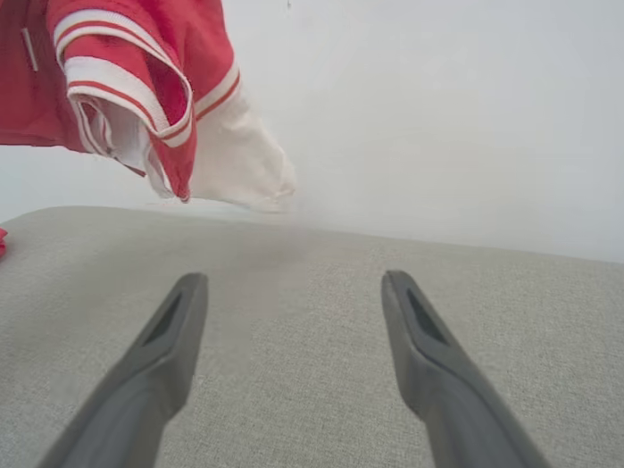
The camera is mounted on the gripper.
please estimate depth for point <540, 0>
I need it in cm. No need to be exact.
49 cm
Which is nearer in depth, point <345, 297> or point <145, 364>?
point <145, 364>
Estimate, in the real 3D scene, the distance from point <447, 60> to point <47, 212>. I need it in cm. No need to be exact.
61 cm
What's the straight distance from point <320, 411> over to point <345, 297>? I need it in cm. No need to be exact.
12 cm
